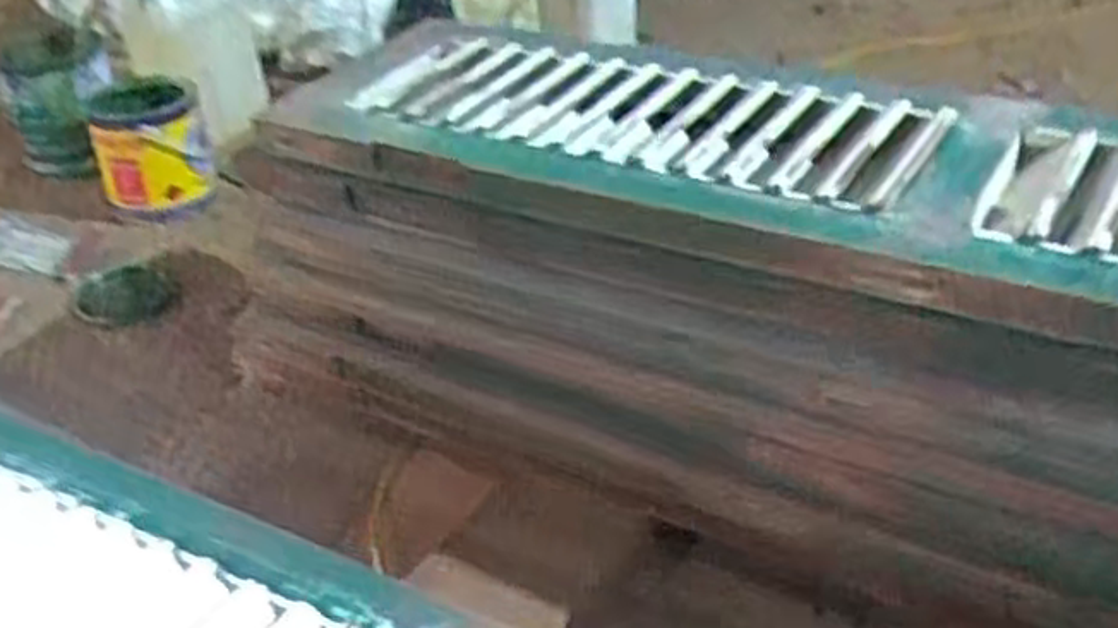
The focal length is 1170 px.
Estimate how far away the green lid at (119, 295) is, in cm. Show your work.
Edges: (74, 313), (176, 283)
Physical size ≈ 13.6 cm
Apparent size = sqrt((176 - 74)^2 + (313 - 283)^2) = 106 px
Distance = focal length * physical size / apparent size = 1170 * 13.6 / 106 = 150.1 cm
